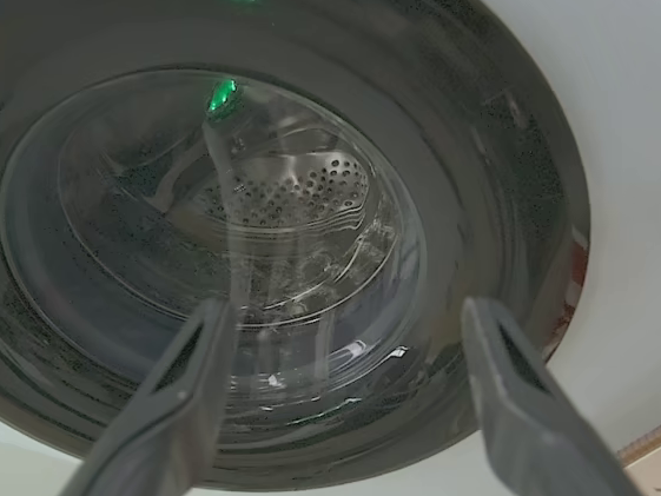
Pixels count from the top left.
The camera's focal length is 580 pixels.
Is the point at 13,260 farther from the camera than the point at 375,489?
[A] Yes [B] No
B
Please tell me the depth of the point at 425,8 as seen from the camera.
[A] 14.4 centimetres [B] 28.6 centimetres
B
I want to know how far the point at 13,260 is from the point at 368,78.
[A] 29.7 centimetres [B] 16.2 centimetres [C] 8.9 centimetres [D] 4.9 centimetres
A
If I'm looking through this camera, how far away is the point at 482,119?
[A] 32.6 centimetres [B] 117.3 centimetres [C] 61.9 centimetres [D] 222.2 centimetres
A
